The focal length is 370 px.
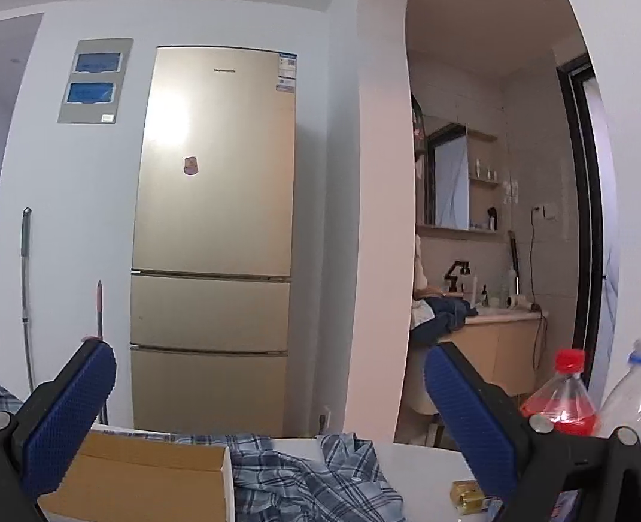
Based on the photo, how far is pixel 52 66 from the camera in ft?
4.53

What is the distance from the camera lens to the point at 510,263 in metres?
2.05

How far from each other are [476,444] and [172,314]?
1.16 m

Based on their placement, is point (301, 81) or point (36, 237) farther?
point (301, 81)

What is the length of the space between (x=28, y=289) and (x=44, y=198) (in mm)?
469

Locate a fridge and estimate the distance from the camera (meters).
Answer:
(215,244), 1.145 meters

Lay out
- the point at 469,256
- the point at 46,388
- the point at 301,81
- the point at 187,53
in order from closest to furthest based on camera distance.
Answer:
the point at 46,388 < the point at 187,53 < the point at 301,81 < the point at 469,256

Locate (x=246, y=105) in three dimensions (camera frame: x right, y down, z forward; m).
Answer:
(-0.244, -0.536, 1.170)

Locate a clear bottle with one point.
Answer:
[640, 394]

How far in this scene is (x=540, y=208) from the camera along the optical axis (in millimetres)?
1843

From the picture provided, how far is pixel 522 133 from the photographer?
1947 millimetres

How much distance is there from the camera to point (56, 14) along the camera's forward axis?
1362 mm

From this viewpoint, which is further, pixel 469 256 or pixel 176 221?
pixel 469 256

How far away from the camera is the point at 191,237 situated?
1124mm

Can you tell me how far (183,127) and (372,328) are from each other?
0.99 metres

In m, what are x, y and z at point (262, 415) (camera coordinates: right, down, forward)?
(-0.185, 0.531, 1.178)

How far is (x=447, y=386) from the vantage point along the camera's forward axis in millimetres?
97

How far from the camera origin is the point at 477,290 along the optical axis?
6.533 feet

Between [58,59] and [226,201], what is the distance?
56.13 inches

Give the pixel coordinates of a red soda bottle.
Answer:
(562, 400)
